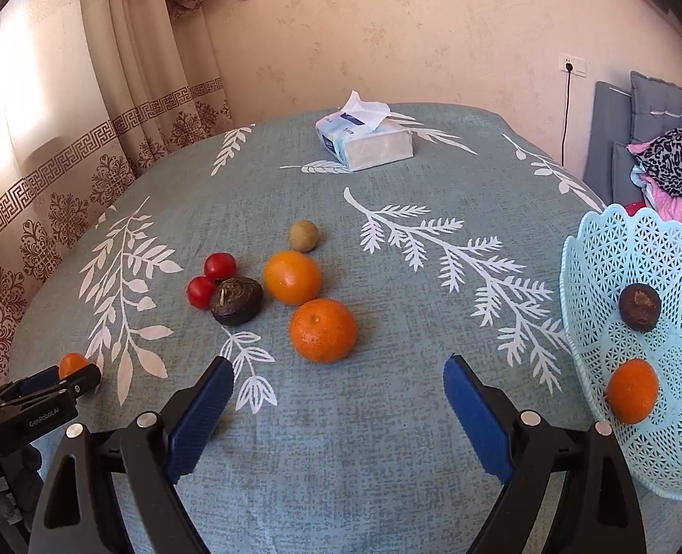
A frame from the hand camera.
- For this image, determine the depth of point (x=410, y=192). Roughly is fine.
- ~11 in
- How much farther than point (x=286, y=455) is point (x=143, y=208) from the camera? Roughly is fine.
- ~10 in
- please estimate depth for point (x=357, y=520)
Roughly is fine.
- ~4 in
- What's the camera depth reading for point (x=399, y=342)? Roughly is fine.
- ~7 in
